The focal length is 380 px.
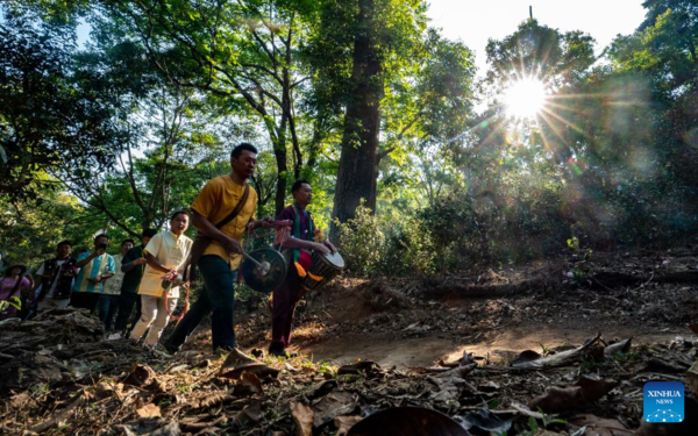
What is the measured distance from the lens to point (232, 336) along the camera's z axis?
367 cm

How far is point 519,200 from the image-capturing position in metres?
9.94

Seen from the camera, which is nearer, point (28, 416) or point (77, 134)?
point (28, 416)

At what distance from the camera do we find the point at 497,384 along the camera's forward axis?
6.61 ft

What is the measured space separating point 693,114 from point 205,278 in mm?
13021

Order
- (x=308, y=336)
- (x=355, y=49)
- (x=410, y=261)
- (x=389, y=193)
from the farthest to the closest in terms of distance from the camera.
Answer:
(x=389, y=193) > (x=355, y=49) > (x=410, y=261) > (x=308, y=336)

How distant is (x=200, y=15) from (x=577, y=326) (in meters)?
13.4

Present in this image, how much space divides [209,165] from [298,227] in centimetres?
1460

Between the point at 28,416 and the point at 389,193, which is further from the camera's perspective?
the point at 389,193

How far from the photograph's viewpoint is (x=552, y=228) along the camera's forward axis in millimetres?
9367

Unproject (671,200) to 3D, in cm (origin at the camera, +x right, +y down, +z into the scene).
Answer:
(726, -39, 864)

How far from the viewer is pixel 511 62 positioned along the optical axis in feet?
53.8

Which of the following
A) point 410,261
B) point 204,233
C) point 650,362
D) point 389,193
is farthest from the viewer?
point 389,193

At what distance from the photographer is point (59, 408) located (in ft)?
7.11

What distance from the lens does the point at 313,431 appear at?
5.45 feet

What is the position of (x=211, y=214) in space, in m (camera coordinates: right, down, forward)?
(-1.38, -0.03, 3.84)

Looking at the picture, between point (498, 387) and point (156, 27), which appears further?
point (156, 27)

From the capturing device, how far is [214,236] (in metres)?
3.71

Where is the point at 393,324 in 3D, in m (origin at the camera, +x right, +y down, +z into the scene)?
(0.73, 1.76, 6.30)

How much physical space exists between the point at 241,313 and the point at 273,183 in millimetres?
13843

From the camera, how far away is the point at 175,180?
1711 centimetres

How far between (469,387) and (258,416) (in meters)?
1.04

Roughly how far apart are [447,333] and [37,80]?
940 cm
